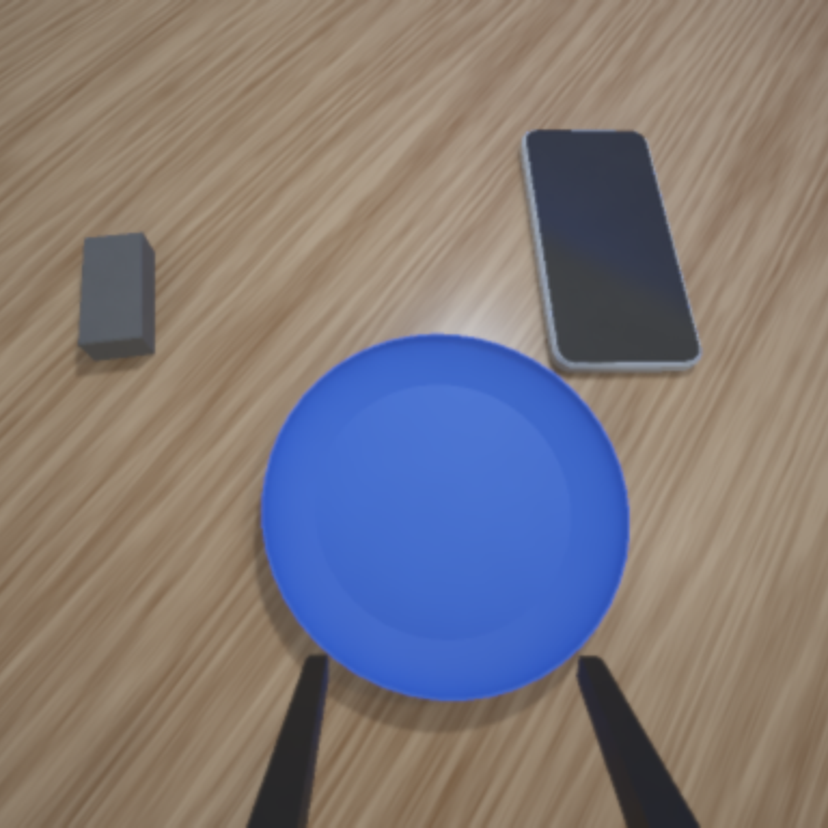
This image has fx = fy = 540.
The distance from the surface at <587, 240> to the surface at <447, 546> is 18.1 centimetres.
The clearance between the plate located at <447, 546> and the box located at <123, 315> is 8.1 centimetres.
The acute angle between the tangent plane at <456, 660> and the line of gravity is 63 deg.
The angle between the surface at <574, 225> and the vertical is 90 deg.
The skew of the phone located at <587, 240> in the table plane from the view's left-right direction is 88 deg.
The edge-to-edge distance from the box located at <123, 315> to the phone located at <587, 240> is 19.7 centimetres.
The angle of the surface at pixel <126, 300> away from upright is 90 deg.
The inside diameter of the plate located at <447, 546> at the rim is 15.3 centimetres.
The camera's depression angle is 68 deg.
